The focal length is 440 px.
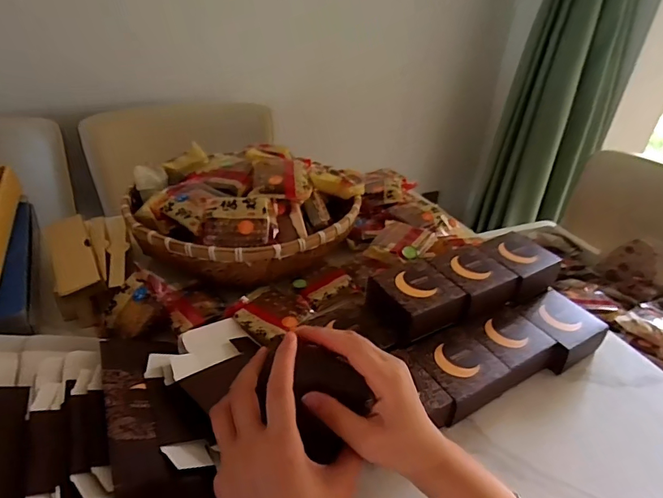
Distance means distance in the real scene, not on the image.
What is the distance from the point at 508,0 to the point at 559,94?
0.409 meters

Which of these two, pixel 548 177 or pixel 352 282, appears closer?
pixel 352 282

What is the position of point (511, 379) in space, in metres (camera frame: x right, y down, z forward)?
(0.202, 0.146, 0.498)

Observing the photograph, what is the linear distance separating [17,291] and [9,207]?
6.78 inches

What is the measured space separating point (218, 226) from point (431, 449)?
373 millimetres

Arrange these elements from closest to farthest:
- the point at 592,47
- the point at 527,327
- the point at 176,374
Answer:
1. the point at 176,374
2. the point at 527,327
3. the point at 592,47

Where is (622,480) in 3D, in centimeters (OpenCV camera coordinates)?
(28.8, 22.9, 43.9)

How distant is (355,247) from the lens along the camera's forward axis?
730mm

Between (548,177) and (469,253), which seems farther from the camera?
(548,177)

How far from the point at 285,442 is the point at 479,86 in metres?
1.539

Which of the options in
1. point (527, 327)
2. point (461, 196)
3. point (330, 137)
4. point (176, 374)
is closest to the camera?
point (176, 374)

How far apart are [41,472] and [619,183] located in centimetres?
109.4

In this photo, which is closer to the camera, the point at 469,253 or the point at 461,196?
the point at 469,253

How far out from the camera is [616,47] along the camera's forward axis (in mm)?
1175

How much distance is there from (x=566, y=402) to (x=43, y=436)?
544mm

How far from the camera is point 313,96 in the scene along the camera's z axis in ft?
5.004

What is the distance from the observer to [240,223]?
0.577 metres

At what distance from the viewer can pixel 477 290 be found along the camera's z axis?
0.532 metres

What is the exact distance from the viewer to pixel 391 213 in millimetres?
762

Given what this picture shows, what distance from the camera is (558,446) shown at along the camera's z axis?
472 mm

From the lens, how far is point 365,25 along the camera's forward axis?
1399 millimetres

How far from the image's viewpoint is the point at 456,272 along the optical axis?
0.559 metres

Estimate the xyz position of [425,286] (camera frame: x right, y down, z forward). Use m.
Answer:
(0.112, 0.045, 0.532)
